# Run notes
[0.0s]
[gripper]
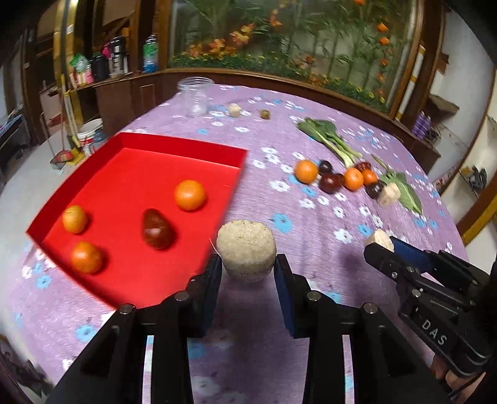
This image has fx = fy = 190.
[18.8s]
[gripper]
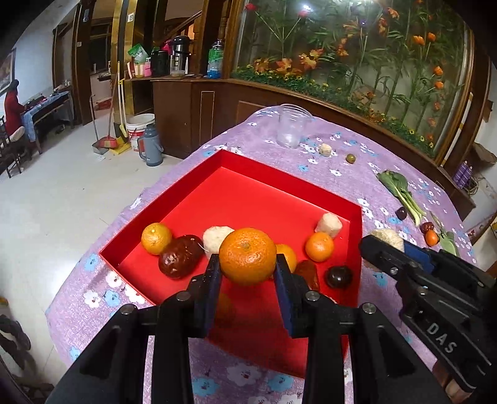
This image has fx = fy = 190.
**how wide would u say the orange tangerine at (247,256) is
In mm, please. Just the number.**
33

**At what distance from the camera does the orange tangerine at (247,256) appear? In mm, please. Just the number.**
103

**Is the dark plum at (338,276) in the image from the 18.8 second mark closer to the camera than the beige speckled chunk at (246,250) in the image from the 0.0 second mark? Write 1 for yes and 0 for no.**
0

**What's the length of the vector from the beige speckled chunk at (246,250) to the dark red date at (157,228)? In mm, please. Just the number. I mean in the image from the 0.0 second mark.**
98

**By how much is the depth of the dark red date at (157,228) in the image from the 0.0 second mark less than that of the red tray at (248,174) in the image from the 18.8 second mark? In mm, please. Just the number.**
140

